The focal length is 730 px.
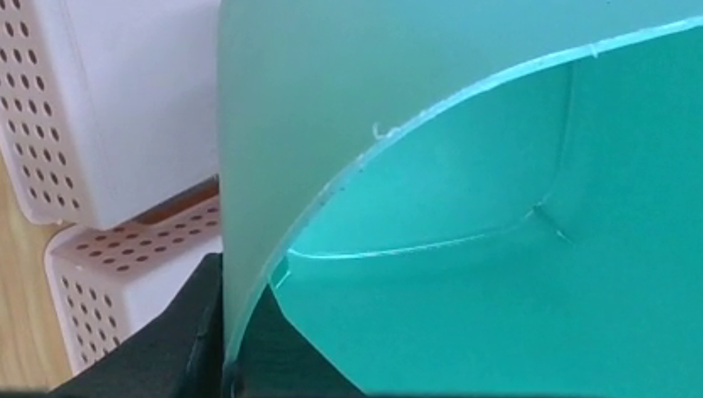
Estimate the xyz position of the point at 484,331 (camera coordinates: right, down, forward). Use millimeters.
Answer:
(40, 41, 232)

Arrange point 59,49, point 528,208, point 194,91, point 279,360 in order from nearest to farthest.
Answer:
point 279,360 < point 528,208 < point 59,49 < point 194,91

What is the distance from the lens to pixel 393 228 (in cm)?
25.2

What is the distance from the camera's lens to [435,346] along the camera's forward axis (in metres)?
0.225

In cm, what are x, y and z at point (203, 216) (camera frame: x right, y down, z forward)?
(-10.0, 1.2, 47.7)

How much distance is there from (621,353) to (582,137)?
69mm

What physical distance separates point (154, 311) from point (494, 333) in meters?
0.265

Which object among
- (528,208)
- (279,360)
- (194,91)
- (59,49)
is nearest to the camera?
(279,360)

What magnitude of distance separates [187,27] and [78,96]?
0.266 feet

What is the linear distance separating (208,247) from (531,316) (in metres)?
0.268

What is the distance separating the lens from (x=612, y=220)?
245mm

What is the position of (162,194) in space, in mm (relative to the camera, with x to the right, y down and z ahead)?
(-114, -3, 425)

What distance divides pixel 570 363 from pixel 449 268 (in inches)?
1.94

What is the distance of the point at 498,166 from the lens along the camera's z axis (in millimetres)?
249

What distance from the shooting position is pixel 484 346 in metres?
0.227

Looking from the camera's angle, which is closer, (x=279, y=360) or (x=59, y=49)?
(x=279, y=360)

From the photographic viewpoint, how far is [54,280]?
0.467 meters

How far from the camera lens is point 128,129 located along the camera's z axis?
0.397 m

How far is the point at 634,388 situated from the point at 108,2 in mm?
305

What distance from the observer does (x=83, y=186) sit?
1.275 ft

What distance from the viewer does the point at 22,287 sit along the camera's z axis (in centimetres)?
45.2

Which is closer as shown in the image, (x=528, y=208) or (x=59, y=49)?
(x=528, y=208)
